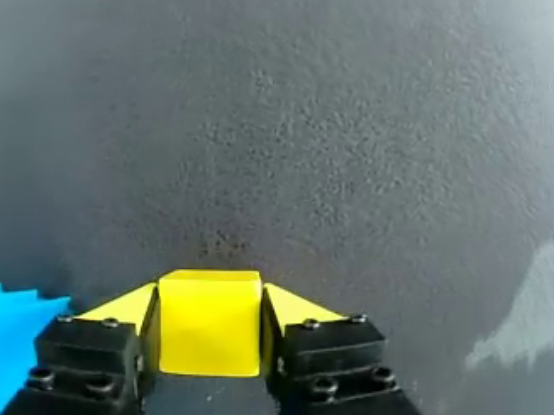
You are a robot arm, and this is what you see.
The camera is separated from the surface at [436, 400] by 13.7 cm.
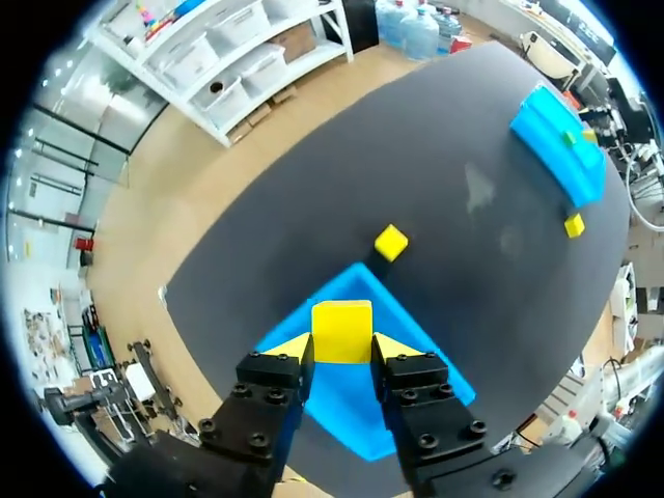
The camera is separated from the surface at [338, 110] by 114.2 cm.
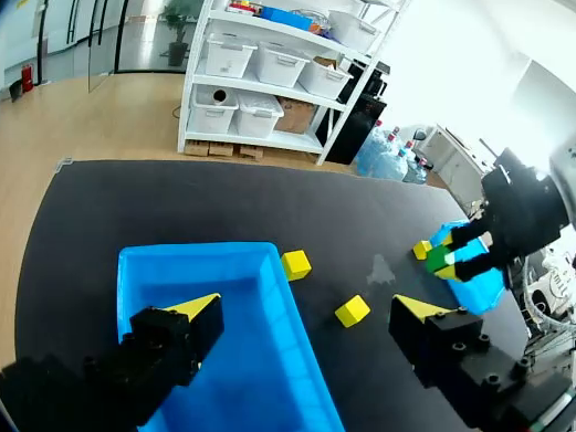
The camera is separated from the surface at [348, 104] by 148.2 cm.
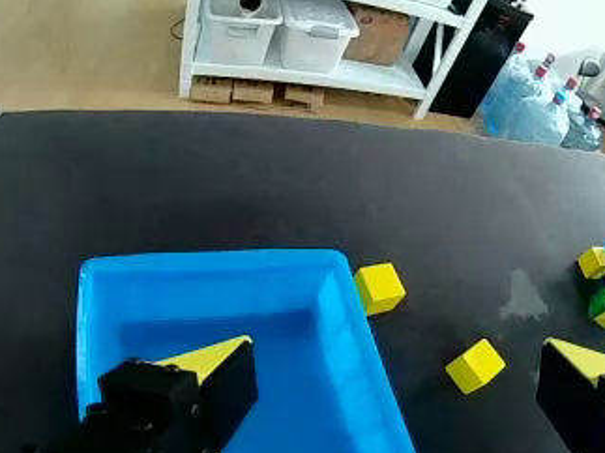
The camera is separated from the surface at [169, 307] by 25.8 cm.
